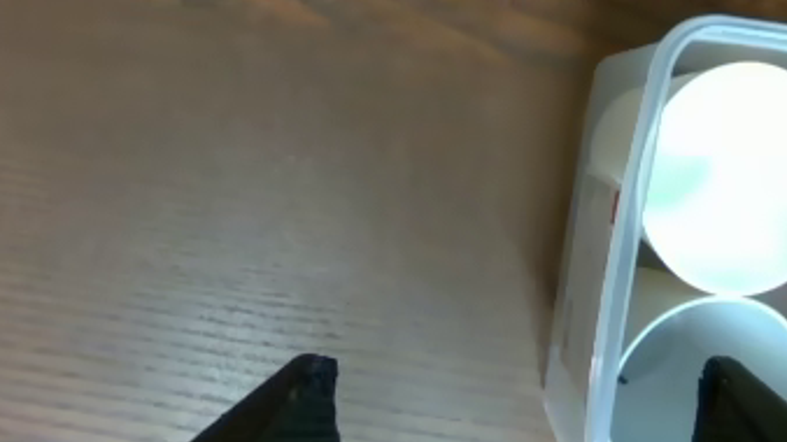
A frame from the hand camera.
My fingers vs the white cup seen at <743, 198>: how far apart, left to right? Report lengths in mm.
83 right
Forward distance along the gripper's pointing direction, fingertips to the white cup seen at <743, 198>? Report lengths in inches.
6.0
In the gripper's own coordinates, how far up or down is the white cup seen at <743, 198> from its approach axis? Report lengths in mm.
64 down
